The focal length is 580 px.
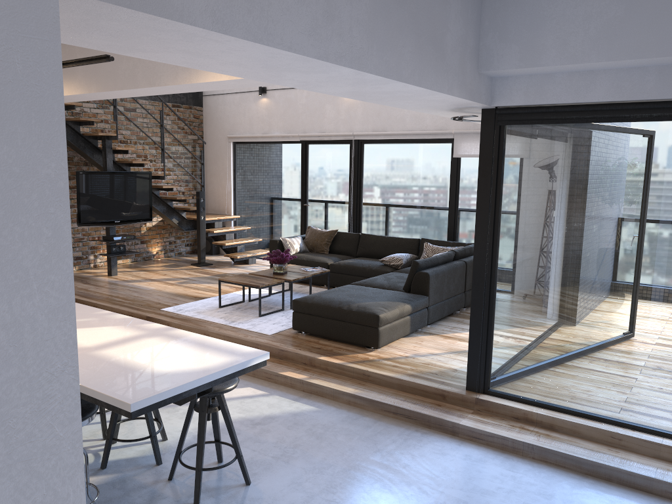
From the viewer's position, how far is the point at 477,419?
4.10m

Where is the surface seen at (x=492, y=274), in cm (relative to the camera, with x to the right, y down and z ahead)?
(112, 10, 416)

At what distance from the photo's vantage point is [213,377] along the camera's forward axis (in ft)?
8.62

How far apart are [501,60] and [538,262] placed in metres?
1.36

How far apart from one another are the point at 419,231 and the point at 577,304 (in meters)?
4.69

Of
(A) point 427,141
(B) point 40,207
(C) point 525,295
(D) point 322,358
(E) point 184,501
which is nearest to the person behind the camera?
(B) point 40,207

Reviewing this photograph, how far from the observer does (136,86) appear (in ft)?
15.2

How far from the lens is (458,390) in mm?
4360

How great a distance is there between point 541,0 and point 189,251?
839cm

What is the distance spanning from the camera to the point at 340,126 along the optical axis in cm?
894

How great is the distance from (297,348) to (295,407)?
0.85 metres

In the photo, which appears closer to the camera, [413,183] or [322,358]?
[322,358]

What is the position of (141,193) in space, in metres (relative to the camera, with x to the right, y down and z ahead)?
(-2.86, -0.99, 8.57)

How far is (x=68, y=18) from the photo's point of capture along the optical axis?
1.71m

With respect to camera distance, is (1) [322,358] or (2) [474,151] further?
(2) [474,151]

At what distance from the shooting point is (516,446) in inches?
150

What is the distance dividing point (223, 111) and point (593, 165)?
7.81 m

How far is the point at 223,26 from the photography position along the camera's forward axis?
1878 millimetres

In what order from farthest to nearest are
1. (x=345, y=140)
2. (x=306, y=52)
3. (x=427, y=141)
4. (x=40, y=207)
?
(x=345, y=140) → (x=427, y=141) → (x=306, y=52) → (x=40, y=207)

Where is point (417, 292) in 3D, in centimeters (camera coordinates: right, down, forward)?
(84, 33, 605)

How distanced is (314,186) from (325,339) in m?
4.38

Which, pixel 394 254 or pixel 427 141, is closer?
pixel 394 254

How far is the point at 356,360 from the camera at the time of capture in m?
4.98
